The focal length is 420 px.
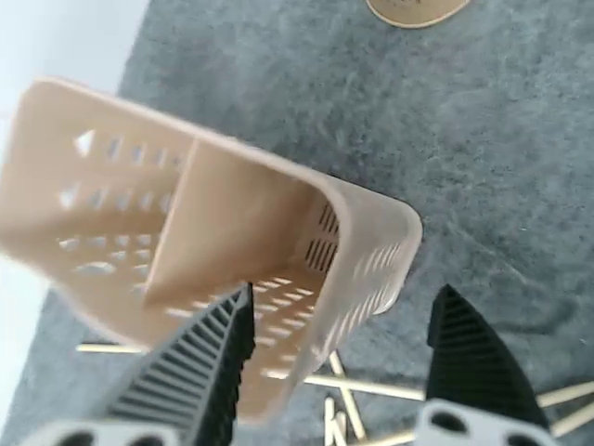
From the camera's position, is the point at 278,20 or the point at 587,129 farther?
the point at 278,20

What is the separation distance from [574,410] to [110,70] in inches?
15.88

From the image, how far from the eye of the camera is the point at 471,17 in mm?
240

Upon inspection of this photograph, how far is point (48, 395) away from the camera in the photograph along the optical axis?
41.4cm

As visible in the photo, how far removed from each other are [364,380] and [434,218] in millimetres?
116

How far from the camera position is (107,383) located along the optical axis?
378mm

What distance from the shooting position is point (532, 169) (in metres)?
0.230

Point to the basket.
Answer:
(231, 214)

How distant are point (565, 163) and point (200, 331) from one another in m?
0.216

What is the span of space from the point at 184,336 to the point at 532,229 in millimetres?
208

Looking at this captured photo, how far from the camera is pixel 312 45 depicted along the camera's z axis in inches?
11.01

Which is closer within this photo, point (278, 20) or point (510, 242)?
point (510, 242)

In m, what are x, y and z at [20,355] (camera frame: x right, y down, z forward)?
(-0.275, 0.131, 0.419)

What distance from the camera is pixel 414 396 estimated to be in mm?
264

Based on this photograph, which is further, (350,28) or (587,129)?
(350,28)

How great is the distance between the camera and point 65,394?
403 mm

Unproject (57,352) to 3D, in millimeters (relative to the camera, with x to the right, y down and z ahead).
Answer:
(-229, 123, 404)

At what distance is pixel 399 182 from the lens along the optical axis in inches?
10.27
